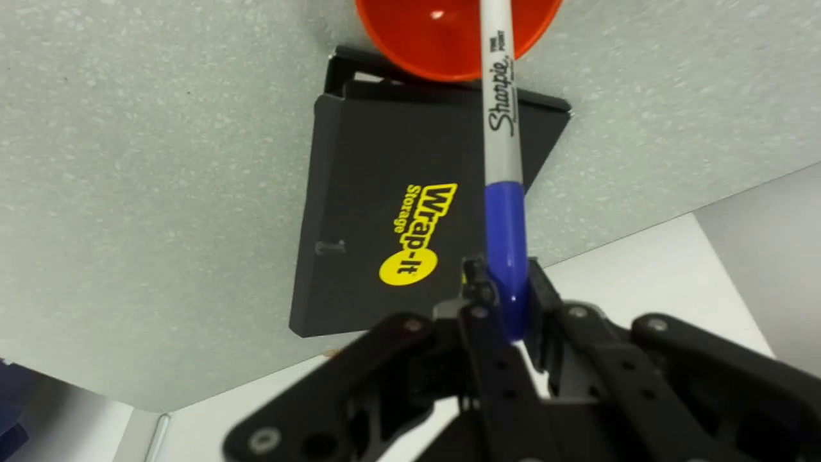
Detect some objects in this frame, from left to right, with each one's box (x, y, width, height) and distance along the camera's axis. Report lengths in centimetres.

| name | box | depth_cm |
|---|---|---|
| black cardboard box | [289, 49, 281, 287] | 33.9 |
| red bowl | [356, 0, 205, 81] | 24.4 |

